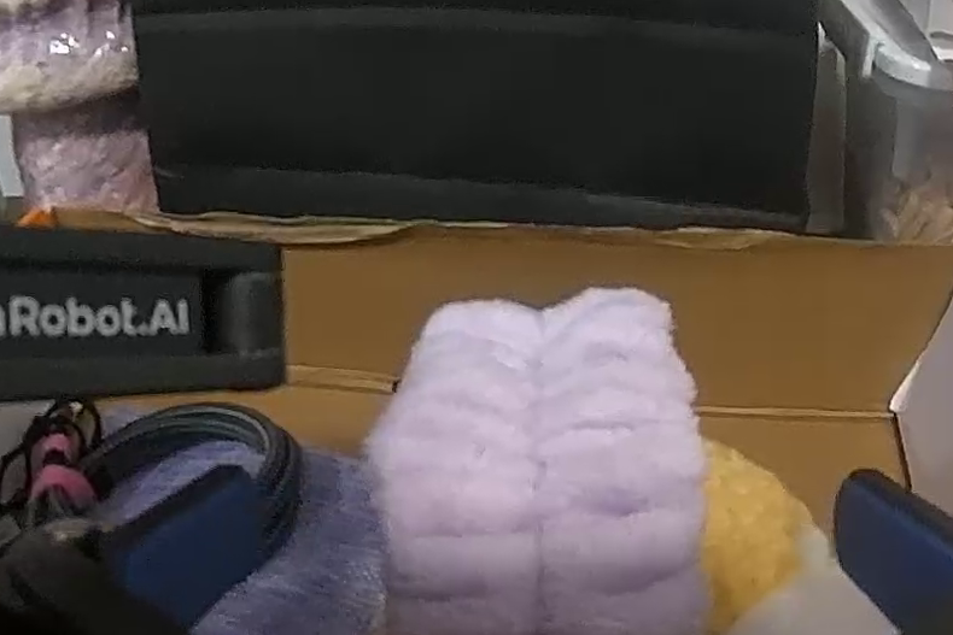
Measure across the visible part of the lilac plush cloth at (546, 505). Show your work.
Real span ≈ 5.4 cm
Edge pixels: (380, 513), (703, 499)
Apparent span = sqrt((703 - 380)^2 + (513 - 499)^2) = 323 px
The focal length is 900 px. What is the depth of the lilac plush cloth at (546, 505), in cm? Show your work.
Distance = focal length * real span / apparent span = 900 * 5.4 / 323 = 15.0 cm
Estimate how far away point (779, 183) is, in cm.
28.3
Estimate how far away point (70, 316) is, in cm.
8.9
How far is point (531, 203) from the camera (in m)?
0.313
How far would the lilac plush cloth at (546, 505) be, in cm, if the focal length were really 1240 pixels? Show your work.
Distance = focal length * real span / apparent span = 1240 * 5.4 / 323 = 20.7 cm
